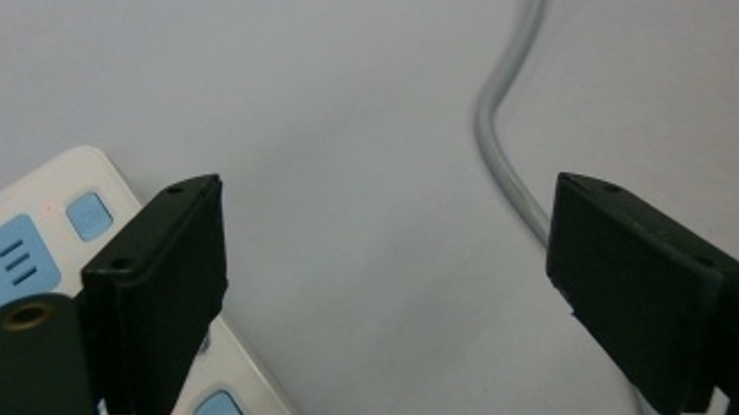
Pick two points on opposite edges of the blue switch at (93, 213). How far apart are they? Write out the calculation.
True size ~ 1.1 cm
Edges: (75, 225), (105, 206)
Size in the image = sqrt((105 - 75)**2 + (225 - 206)**2) = 36 px
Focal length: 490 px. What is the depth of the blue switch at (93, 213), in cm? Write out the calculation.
Distance from the camera = focal length * true size / size in the image = 490 * 1.1 / 36 = 15.0 cm
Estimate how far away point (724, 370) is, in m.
0.07
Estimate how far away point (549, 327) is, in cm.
16.6
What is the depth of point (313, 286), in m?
0.18
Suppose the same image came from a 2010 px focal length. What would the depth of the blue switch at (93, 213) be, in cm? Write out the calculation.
Distance from the camera = focal length * true size / size in the image = 2010 * 1.1 / 36 = 61.4 cm
